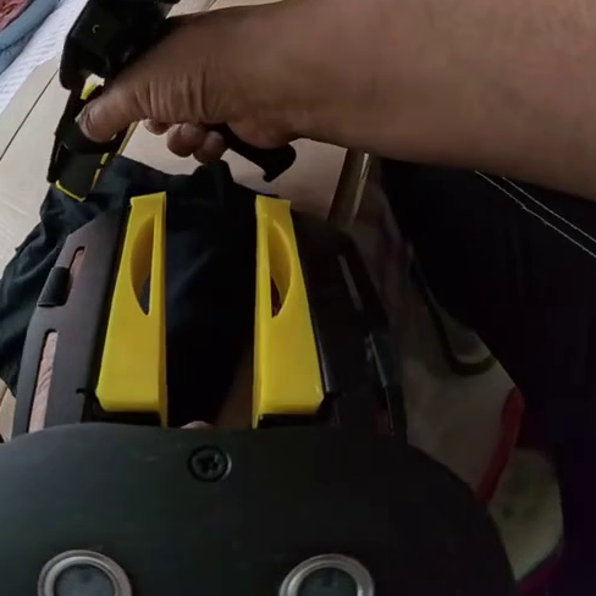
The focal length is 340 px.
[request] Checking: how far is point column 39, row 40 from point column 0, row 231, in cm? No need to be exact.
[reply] 227
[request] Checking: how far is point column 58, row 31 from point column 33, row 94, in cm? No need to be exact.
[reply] 108
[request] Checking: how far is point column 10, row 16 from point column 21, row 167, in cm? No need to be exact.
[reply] 277
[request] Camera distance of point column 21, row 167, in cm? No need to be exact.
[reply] 92
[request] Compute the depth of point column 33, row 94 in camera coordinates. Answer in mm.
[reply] 1137
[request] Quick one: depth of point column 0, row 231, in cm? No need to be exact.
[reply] 84
